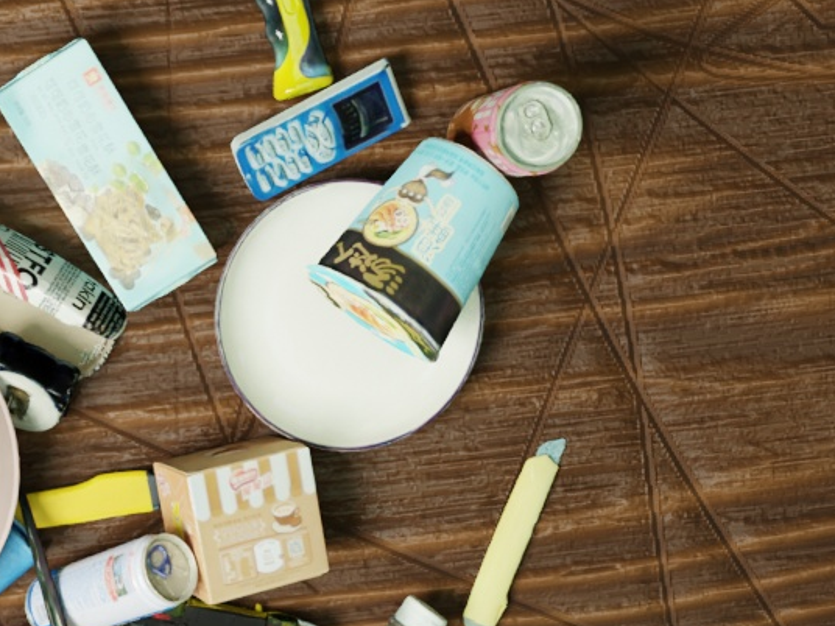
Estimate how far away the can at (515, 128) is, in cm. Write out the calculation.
Edges: (447, 128), (583, 128)
True size ≈ 9.0 cm
Size in the image = 583 − 447 = 136 px
Focal length ≈ 1430 px
Distance = focal length × true size / size in the image = 1430 × 9.0 / 136 = 94.6 cm
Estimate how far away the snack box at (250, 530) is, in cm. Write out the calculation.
Edges: (164, 528), (317, 495)
True size ≈ 11.2 cm
Size in the image = √((317 − 164)² + (528 − 495)²) = 157 px
Distance = focal length × true size / size in the image = 1430 × 11.2 / 157 = 102.0 cm
